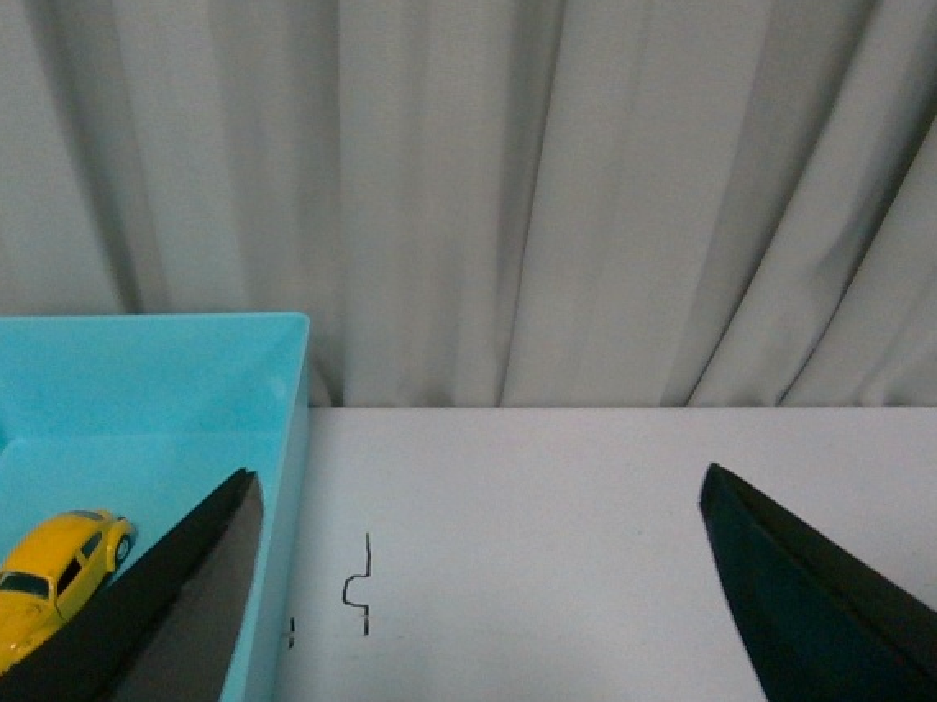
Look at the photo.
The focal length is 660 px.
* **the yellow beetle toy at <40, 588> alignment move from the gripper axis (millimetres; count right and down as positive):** (-196, 205)
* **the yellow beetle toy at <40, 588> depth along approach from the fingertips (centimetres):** 14.3
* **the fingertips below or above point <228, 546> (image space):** above
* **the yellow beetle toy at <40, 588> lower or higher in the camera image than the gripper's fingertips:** lower
